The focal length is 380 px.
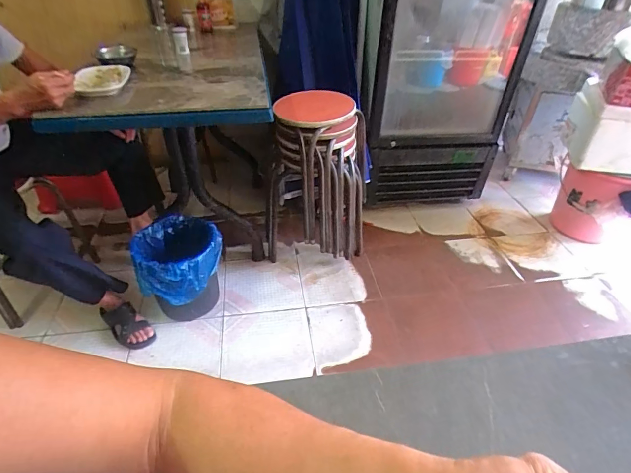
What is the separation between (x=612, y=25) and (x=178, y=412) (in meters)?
2.026

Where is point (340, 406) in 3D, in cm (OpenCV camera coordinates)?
(2.5, 16.7, 37.1)

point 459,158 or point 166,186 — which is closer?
point 459,158

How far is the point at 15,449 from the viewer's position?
0.213 metres

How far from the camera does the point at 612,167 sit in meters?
1.370

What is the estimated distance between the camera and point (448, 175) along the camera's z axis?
69.25 inches

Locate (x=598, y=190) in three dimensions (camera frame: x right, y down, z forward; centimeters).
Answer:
(113.4, -18.6, 152.0)

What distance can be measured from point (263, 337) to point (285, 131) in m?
0.708

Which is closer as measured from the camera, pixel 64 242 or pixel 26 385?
pixel 26 385

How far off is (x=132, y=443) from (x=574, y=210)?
6.112ft

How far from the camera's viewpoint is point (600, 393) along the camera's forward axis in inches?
15.21

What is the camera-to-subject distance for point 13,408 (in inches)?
8.40

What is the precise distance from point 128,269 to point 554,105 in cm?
198.7

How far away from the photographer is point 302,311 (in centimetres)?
137.9

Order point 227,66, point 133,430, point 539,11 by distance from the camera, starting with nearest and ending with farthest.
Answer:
point 133,430 < point 227,66 < point 539,11

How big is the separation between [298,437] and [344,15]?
7.605 ft

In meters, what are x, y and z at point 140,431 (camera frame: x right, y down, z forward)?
(-0.125, 0.139, 0.271)

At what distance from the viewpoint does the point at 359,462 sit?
0.266 meters

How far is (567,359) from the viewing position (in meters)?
0.417

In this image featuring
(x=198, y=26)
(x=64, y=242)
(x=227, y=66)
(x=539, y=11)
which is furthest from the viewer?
(x=198, y=26)

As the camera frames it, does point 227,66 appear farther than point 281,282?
No

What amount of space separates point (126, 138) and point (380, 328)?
113.9 cm

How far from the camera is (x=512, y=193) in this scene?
2012mm
